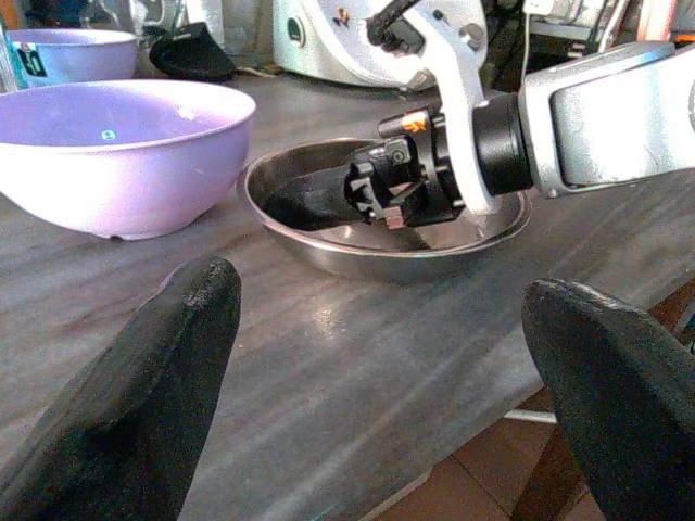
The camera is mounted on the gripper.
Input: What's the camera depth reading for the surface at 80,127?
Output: 26.4 cm
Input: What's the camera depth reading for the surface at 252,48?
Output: 69.7 cm
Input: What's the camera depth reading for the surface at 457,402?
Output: 15.3 cm
